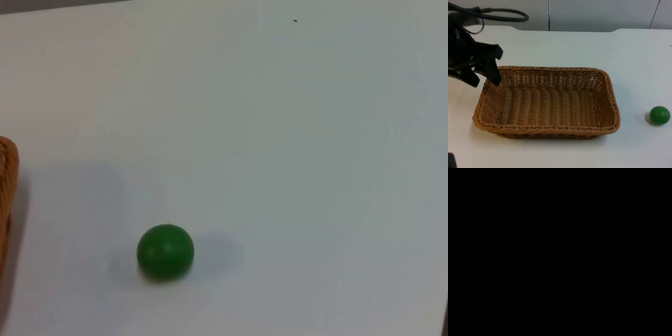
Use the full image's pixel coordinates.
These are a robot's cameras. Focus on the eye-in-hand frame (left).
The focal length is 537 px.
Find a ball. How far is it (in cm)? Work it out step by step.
Position in the image: (166, 250)
Edge pixels: (165, 223), (165, 281)
Span in the image = 281 - 223 = 58 px
True span: about 4.6 cm
Distance from the camera = focal length * true span / span in the image = 537 * 4.6 / 58 = 42.6 cm
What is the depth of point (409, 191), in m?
0.497
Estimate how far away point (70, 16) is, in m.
0.696
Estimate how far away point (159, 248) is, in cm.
42.1
